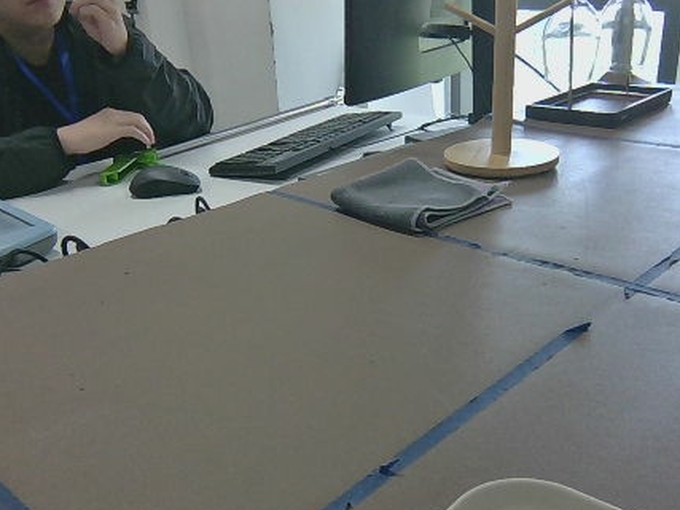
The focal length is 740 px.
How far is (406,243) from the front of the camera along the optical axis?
63.1 cm

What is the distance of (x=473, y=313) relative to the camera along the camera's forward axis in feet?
1.628

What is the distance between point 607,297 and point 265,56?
1939 millimetres

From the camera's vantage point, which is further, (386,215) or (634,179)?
(634,179)

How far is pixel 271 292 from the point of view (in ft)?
1.802

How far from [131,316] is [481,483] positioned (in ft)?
0.958

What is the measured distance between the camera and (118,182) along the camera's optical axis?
1222mm

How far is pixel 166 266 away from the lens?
1.998ft

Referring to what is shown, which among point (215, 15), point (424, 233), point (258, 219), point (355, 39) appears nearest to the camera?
point (424, 233)

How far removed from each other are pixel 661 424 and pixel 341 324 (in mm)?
208

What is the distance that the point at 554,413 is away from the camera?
0.380m

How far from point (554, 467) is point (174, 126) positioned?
3.762 feet

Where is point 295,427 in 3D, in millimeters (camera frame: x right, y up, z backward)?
(-23, -90, -383)

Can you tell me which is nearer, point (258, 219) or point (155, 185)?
point (258, 219)

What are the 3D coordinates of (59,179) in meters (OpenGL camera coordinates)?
(-0.451, 0.121, -1.212)

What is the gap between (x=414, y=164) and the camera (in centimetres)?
75.5

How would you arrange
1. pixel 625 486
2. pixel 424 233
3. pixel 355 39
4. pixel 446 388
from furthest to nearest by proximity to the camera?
pixel 355 39 > pixel 424 233 > pixel 446 388 > pixel 625 486

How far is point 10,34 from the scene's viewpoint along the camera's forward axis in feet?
4.073

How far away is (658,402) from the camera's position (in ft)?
1.265

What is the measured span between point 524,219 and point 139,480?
438 millimetres

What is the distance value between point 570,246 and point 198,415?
13.63 inches

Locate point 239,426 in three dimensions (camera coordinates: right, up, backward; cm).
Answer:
(-5.3, -9.0, -38.6)

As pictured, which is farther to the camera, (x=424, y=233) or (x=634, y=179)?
(x=634, y=179)
